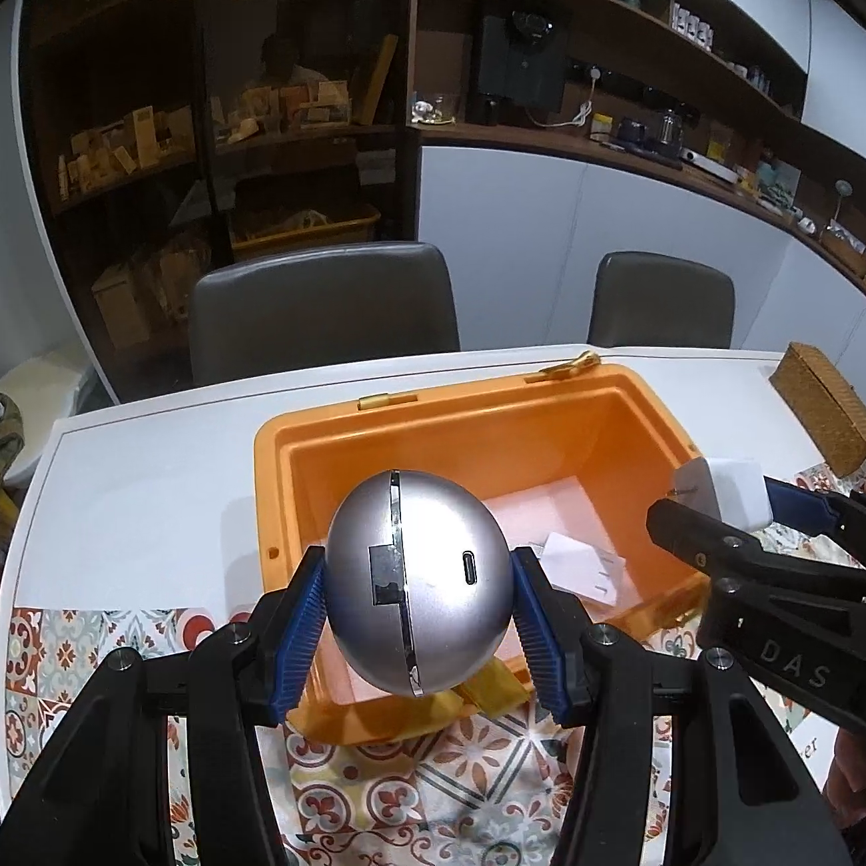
- Using depth, how far is the orange bin near x=569, y=455 from the silver egg-shaped gadget near x=418, y=575? Give it in cm. Return JSON.
- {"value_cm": 30}
- How wide does the hand have to open to take the silver egg-shaped gadget near x=418, y=575? Give it in cm. Return JSON.
- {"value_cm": 5}
- The orange bin near x=569, y=455 and the silver egg-shaped gadget near x=418, y=575: which one is nearer to the camera? Return JSON.
- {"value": "silver egg-shaped gadget"}
